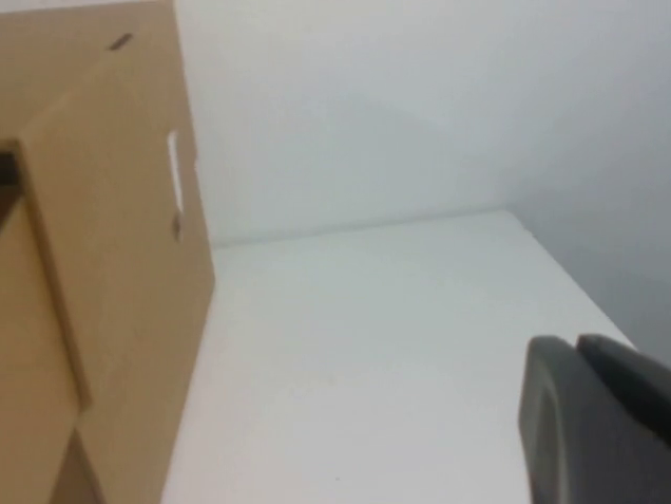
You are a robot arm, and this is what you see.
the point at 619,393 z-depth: 0.090 meters
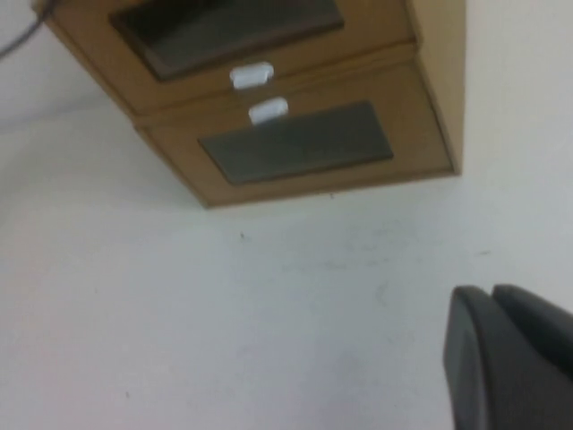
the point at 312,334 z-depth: 0.461 meters
